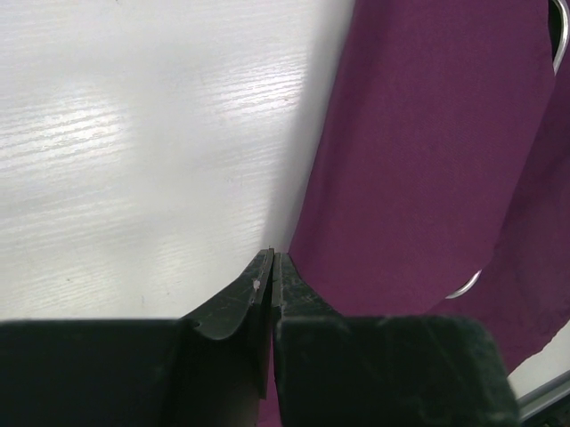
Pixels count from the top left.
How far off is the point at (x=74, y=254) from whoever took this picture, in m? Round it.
It's about 0.22 m away.
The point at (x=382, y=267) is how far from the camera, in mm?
250 mm, roughly.
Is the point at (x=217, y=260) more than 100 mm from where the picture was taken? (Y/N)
Y
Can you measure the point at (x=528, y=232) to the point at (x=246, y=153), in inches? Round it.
Roughly 12 in in a straight line.
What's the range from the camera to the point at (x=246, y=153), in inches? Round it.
The camera is 9 in from the point at (x=246, y=153).
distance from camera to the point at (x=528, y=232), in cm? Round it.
It's roughly 36 cm from the lens.
